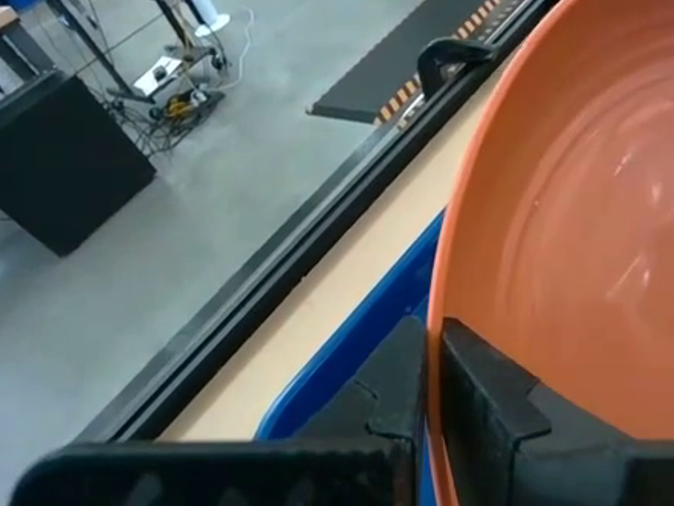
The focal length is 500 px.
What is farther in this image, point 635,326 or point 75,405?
point 75,405

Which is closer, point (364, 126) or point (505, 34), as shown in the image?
point (505, 34)

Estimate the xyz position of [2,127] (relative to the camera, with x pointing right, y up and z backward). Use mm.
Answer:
(-1448, 546, -2283)

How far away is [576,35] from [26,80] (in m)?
3.351

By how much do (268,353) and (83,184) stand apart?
2547mm

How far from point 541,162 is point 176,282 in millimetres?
2127

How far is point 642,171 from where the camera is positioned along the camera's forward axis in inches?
5.02

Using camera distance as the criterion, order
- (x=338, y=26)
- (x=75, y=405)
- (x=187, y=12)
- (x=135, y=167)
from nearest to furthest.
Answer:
(x=75, y=405)
(x=135, y=167)
(x=338, y=26)
(x=187, y=12)

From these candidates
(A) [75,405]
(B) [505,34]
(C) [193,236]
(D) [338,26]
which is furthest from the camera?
(D) [338,26]

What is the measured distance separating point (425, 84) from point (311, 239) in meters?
0.228

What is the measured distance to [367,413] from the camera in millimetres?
64

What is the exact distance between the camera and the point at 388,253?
38.2 cm

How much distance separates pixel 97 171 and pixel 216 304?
1.179 metres

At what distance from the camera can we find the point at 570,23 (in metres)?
0.110

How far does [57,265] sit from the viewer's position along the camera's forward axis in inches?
102.24

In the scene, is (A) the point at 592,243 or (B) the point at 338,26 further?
(B) the point at 338,26

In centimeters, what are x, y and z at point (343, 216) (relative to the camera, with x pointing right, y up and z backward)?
(0.6, 3.1, -41.8)

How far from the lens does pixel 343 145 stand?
2.298m

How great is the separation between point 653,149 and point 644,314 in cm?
4.5

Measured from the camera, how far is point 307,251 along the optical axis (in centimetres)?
40.3

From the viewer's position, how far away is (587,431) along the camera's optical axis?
0.186 feet

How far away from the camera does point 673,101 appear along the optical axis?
5.01 inches

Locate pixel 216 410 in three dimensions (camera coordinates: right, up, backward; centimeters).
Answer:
(-8.2, -10.8, -34.7)
